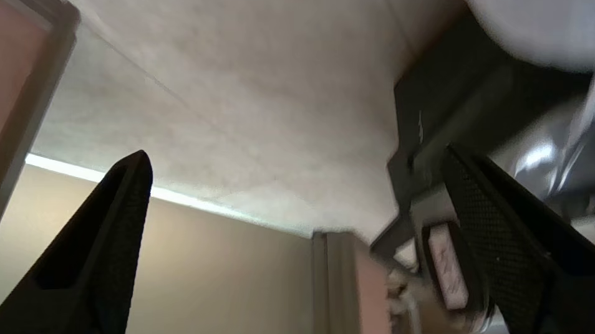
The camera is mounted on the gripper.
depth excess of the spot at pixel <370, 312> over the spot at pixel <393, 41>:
41.1 cm
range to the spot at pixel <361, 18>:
48.9 cm
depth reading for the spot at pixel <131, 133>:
63.8 cm
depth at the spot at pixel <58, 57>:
41.4 cm
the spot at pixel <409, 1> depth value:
47.5 cm
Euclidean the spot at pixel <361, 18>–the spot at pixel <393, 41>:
5.5 cm
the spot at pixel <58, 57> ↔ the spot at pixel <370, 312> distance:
79.6 cm
